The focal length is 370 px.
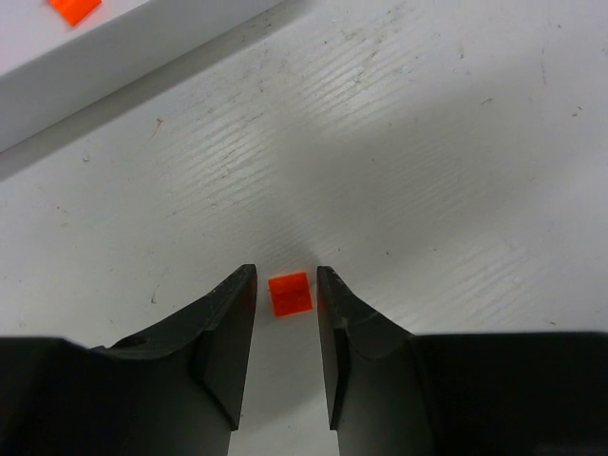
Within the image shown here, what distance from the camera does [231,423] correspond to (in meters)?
0.10

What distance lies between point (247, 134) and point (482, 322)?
0.432 ft

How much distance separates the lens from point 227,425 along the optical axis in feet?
0.32

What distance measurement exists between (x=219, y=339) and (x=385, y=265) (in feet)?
0.30

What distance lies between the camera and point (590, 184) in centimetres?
17.0

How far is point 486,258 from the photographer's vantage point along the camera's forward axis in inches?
6.50

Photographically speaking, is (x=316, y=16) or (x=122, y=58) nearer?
(x=122, y=58)

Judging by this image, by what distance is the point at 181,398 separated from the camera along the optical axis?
0.202 feet

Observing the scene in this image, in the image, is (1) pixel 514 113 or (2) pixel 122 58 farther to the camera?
(1) pixel 514 113

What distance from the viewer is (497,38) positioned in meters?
0.17

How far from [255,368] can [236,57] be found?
0.13 m

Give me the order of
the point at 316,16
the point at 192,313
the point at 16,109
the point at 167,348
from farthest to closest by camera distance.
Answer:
1. the point at 316,16
2. the point at 16,109
3. the point at 192,313
4. the point at 167,348

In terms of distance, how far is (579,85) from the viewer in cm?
17.0

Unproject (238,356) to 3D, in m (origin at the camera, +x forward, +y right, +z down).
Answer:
(0.115, -0.021, 0.038)

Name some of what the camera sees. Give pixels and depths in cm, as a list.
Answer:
- loose orange brick (290, 294): 15.6 cm

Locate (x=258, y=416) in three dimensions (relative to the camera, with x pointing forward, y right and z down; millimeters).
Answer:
(156, -20, 77)

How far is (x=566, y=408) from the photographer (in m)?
0.03

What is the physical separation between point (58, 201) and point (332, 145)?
114 millimetres
